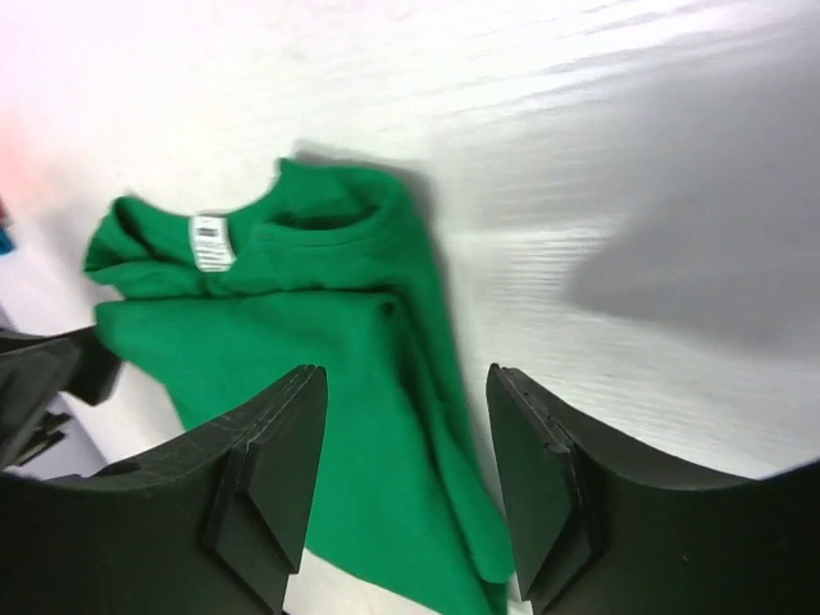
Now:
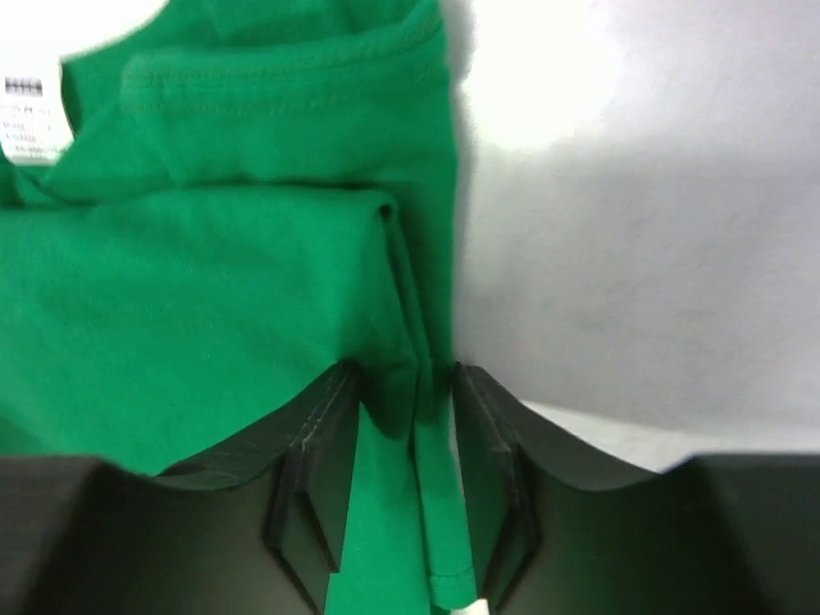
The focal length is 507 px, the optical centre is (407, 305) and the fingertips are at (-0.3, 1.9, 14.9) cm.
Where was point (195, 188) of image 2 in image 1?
[292, 292]
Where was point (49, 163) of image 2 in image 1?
[223, 271]
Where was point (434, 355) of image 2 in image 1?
[447, 398]
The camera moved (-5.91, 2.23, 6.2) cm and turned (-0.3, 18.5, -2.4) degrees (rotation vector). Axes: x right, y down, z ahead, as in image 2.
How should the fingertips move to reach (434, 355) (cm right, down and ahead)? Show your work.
Match in image 1: (447, 398)
Lens distortion: small
Corrected for the turn = (447, 398) rotated by (0.3, -18.5, 2.4) degrees = (277, 396)
Shift in x = 277 - 434 = -157 px
Pixels from centre = 277 - 407 = -130 px
Depth = (focal length × move right - pixels from centre × move ahead) / shift = (507 × (-5.91) - (-130) × 6.2) / (-157) = (-2996.37 - (-806)) / (-157) = -2190.37 / (-157) = 14.0 cm
Right of the camera = (x - centre x) × depth / focal length = (434 - 407) × 14.0 / 507 = 0.7 cm
Down from the camera = (y - centre y) × depth / focal length = (355 - 305) × 14.0 / 507 = 1.4 cm
Offset = (right, down, depth) - fingertips = (0.7, 1.4, 14.0) - (-0.3, 1.9, 14.9) = (1.0, -0.5, -0.9) cm
Between the fingers? maybe
